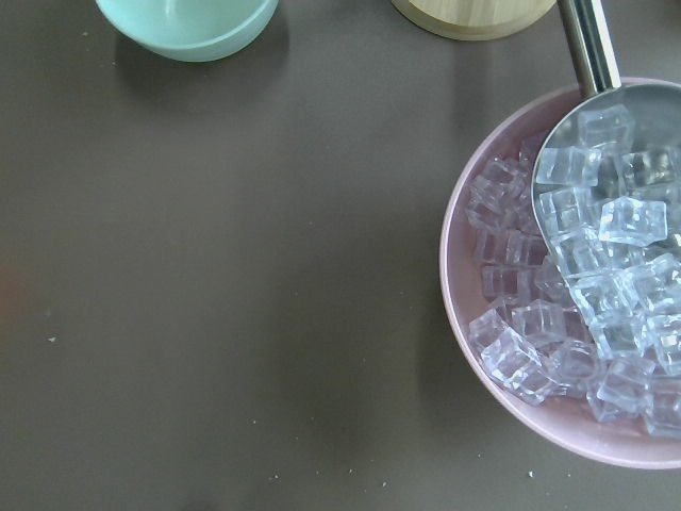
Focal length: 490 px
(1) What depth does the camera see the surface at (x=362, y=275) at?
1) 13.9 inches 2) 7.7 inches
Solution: 1
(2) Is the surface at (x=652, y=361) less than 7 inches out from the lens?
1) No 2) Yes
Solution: 1
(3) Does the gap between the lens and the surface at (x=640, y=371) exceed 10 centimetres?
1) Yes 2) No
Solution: 1
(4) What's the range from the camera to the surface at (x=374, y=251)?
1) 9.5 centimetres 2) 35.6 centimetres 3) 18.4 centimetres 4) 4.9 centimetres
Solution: 2
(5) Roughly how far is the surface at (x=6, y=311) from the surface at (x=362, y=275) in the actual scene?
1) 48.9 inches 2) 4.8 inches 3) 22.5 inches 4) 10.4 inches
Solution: 4
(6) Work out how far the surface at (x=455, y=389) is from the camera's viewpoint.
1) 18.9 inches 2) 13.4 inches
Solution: 2
